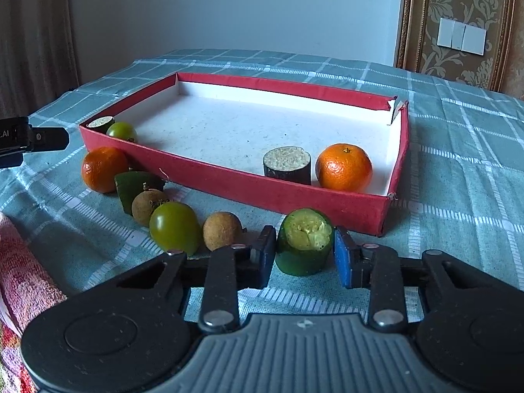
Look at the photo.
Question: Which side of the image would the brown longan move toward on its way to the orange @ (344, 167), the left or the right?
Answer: right

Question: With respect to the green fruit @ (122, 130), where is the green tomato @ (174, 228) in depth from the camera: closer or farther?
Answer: closer

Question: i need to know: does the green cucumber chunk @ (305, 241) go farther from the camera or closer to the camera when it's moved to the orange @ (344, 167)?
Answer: farther

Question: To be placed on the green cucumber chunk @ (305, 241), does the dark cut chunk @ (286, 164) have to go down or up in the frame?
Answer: down

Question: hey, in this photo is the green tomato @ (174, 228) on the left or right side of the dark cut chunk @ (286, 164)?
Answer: left

